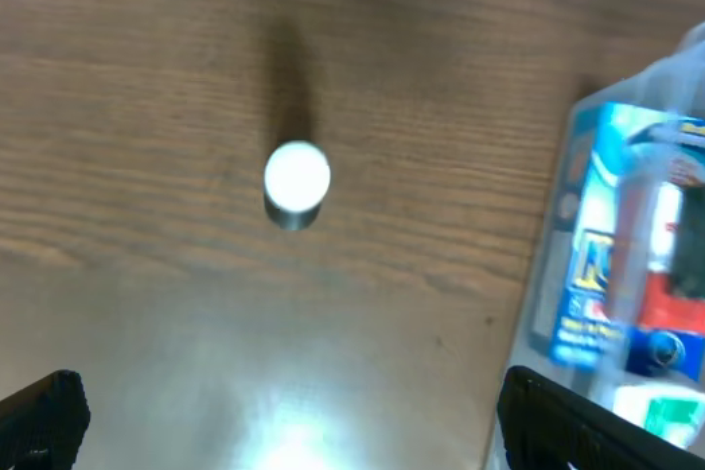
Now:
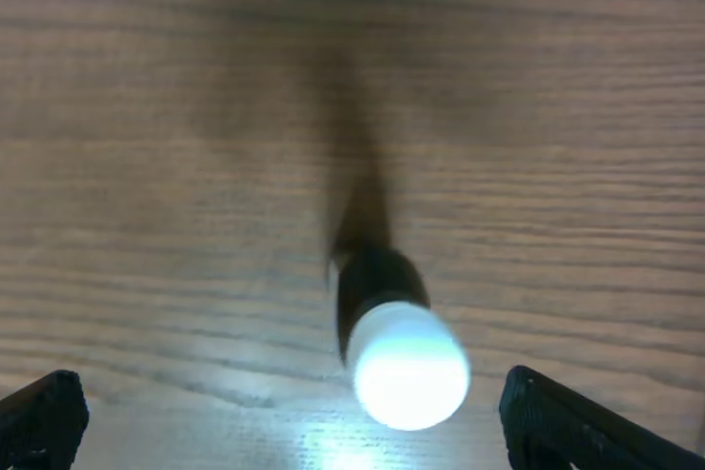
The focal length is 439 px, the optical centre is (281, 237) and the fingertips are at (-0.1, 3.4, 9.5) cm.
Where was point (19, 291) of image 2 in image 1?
[29, 174]
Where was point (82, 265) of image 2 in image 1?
[82, 157]
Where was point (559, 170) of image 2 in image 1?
[431, 118]
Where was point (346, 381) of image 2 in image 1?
[275, 260]
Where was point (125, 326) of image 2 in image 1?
[111, 207]
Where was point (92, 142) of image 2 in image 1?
[99, 65]
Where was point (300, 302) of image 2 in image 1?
[245, 197]
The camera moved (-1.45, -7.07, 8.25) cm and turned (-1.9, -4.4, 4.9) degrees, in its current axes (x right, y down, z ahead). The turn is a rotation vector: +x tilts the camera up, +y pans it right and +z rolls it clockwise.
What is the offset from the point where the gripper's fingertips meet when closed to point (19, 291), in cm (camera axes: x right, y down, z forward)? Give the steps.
Match in image 1: (29, 174)
Lens distortion: small
Without the rotation = (29, 174) rotated by (1.9, 4.4, -4.9) degrees = (66, 182)
Parallax in y = 182 − 291 = -109 px
Pixels from centre = 182 − 237 = -55 px
Depth = (focal length × move down − pixels from centre × move ahead) / parallax = (439 × (-7.07) − (-55) × 8.25) / (-109) = (-3103.73 − (-453.75)) / (-109) = -2649.98 / (-109) = 24.3 cm
Right of the camera ≈ -14.7 cm
Down from the camera ≈ 3.0 cm
Offset = (right, down, depth) − fingertips = (-14.7, 3.0, 24.3) − (-0.1, 3.4, 9.5) = (-14.6, -0.4, 14.8) cm
If I closed now, would that point be between the fingertips? no
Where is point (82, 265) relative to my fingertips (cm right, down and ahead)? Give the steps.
Match in image 1: (82, 157)
Lens distortion: small
Without the rotation = (82, 157) rotated by (1.9, 4.4, -4.9) degrees = (114, 160)
Parallax in y = 160 − 265 = -105 px
Pixels from centre = 160 − 237 = -77 px
Depth = (focal length × move down − pixels from centre × move ahead) / parallax = (439 × (-7.07) − (-77) × 8.25) / (-105) = (-3103.73 − (-635.25)) / (-105) = -2468.48 / (-105) = 23.5 cm
Right of the camera = (x − centre x) × depth / focal length = (82 − 281) × 23.5 / 439 = -10.7 cm
Down from the camera = (y − centre y) × depth / focal length = (265 − 237) × 23.5 / 439 = 1.5 cm
Offset = (right, down, depth) − fingertips = (-10.7, 1.5, 23.5) − (-0.1, 3.4, 9.5) = (-10.6, -1.9, 14.0) cm
If I closed now, would that point be between the fingertips? no
